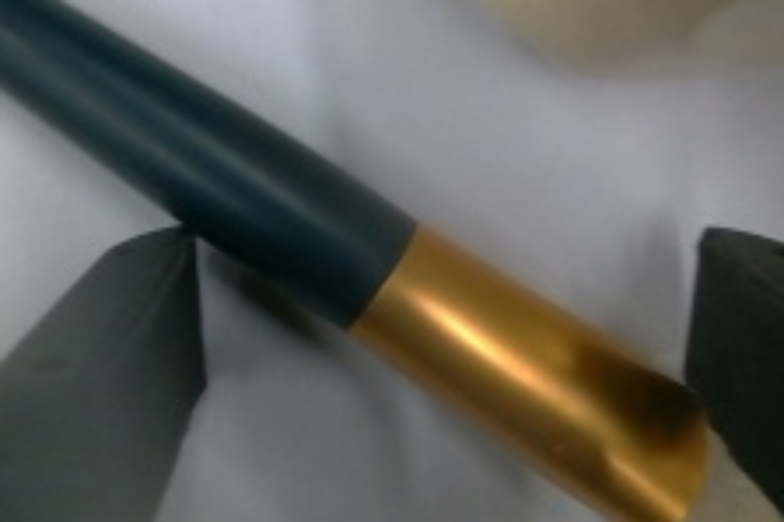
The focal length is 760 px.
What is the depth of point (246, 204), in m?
0.090
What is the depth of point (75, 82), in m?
0.090
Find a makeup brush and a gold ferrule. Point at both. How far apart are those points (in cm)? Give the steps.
Makeup brush: pixel (547, 383), depth ≈ 8.1 cm
Gold ferrule: pixel (596, 415), depth ≈ 8.1 cm
Difference in the image plane ≈ 0.6 cm
Depth difference = 8.1 - 8.1 = 0.0 cm
Distance = √(difference in the image plane² + depth difference²) = √(0.6² + 0.0²) = 0.6 cm
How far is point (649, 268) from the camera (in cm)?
11.0
